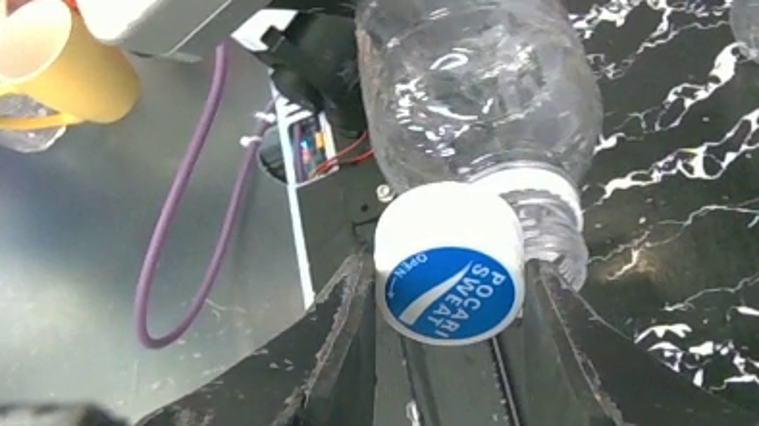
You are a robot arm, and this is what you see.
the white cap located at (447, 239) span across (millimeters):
26
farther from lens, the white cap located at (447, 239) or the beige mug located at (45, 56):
beige mug
